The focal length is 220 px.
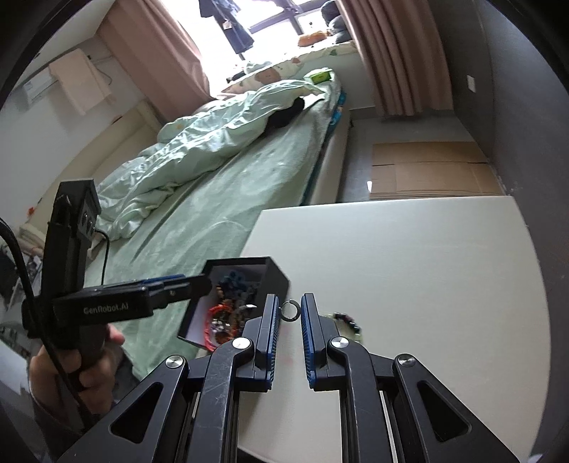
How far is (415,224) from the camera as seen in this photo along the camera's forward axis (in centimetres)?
24.9

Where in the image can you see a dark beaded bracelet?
(347, 320)

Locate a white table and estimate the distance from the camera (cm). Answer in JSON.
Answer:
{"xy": [408, 256], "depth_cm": 23.0}

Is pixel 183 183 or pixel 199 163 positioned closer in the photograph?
pixel 199 163

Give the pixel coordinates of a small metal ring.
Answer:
(290, 311)

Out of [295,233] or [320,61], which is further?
[320,61]

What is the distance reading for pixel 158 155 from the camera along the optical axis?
102.6cm

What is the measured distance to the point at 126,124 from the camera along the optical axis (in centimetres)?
161.2

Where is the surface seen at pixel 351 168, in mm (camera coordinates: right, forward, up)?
(353, 1116, 417)

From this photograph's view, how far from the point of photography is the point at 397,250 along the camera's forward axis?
0.24 meters

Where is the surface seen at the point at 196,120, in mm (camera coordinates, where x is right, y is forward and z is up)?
(-541, 1067, 736)

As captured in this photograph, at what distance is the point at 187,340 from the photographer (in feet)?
0.70

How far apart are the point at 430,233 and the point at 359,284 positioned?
11.3 cm

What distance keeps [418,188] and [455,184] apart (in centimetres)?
19.2

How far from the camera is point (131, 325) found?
368mm

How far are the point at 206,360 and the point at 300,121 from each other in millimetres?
767

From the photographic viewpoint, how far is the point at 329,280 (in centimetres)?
26.0

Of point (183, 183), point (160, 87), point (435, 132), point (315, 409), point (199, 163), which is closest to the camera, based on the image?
point (315, 409)

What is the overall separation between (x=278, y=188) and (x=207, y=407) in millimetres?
460

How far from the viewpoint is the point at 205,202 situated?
547mm
